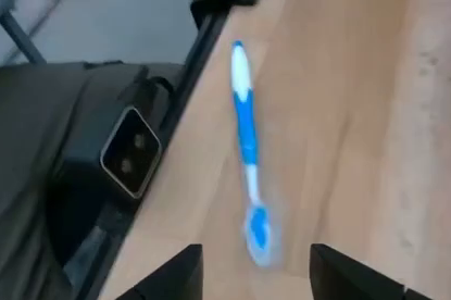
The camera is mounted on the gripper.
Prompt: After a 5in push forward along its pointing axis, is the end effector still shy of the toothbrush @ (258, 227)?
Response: no

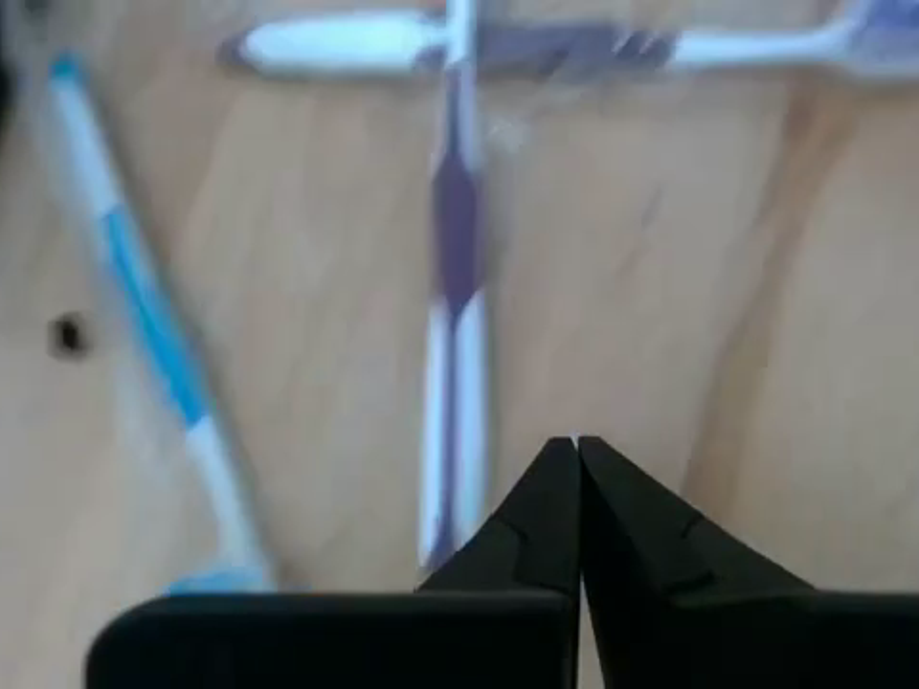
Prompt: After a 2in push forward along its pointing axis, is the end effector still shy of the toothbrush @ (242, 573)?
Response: no

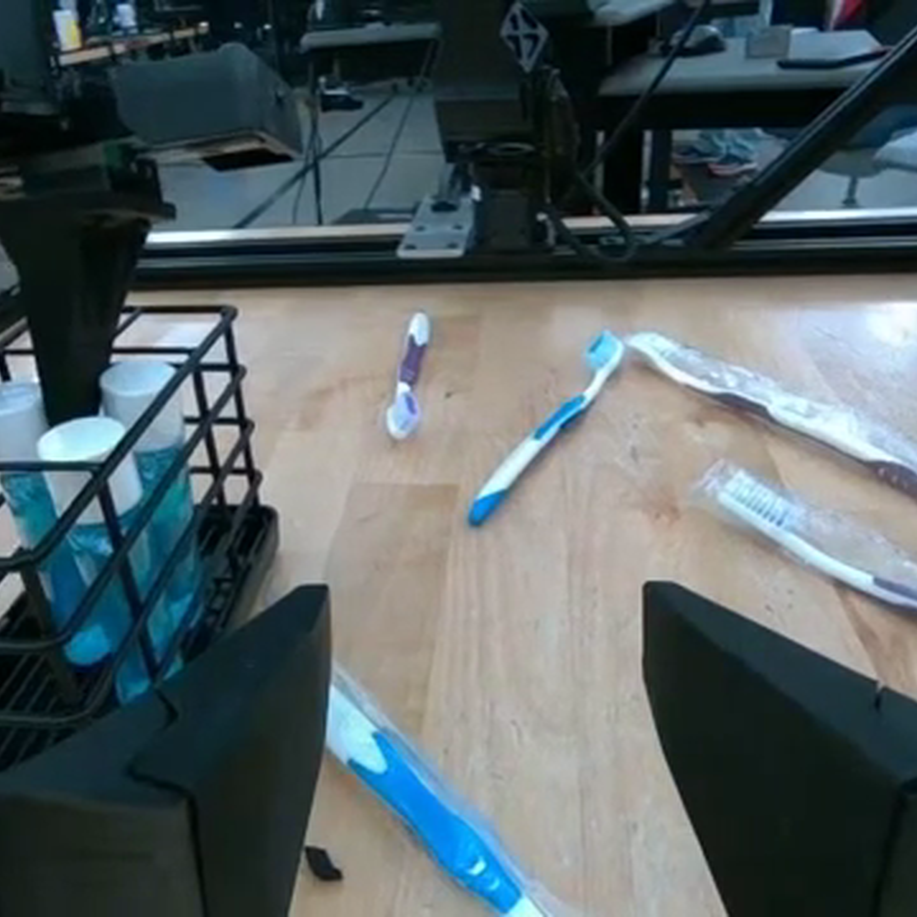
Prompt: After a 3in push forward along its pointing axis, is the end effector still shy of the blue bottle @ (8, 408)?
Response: yes

